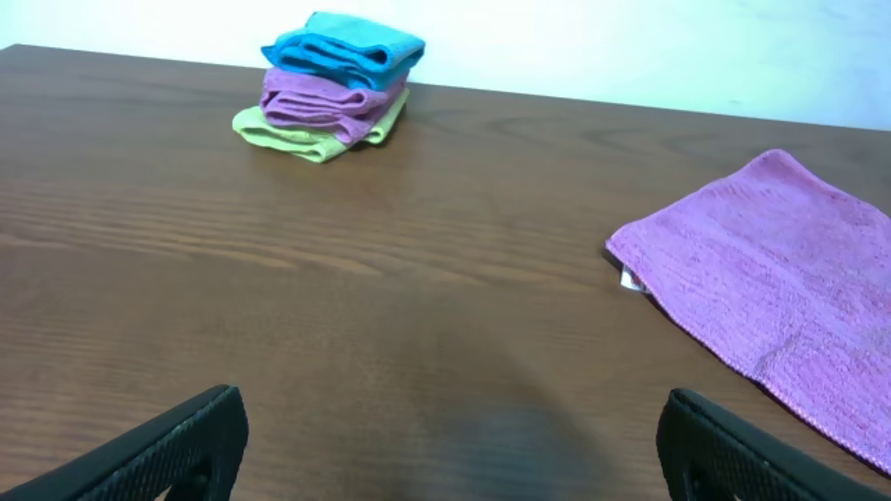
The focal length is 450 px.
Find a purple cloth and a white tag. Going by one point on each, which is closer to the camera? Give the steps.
Purple cloth: pixel (304, 102), depth ≈ 41.0 cm
White tag: pixel (629, 280), depth ≈ 34.6 cm
Comparison: 34.6 < 41.0
Closer to the camera: white tag
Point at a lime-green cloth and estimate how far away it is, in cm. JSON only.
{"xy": [313, 145], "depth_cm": 42.0}
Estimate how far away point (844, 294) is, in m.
0.354
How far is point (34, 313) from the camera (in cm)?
27.1
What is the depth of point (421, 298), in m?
0.311
